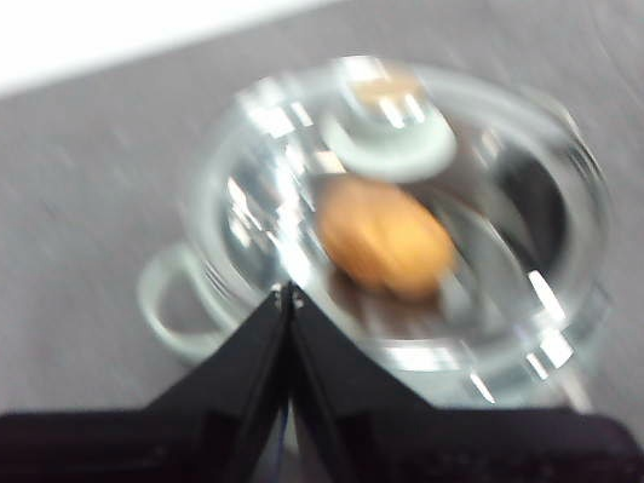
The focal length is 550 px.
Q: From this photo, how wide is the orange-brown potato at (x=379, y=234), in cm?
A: Somewhere near 6.7 cm.
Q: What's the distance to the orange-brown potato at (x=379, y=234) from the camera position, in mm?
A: The camera is 346 mm from the orange-brown potato at (x=379, y=234).
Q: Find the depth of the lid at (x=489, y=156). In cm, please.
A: Looks like 38.6 cm.
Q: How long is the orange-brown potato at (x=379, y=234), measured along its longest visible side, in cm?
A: Probably 9.6 cm.
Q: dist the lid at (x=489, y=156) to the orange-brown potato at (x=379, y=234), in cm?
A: I'd say 10.6 cm.
